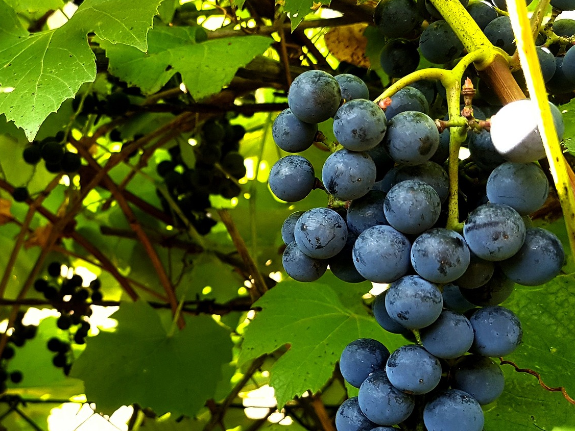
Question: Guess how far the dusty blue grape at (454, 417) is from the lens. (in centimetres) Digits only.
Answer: 33.1

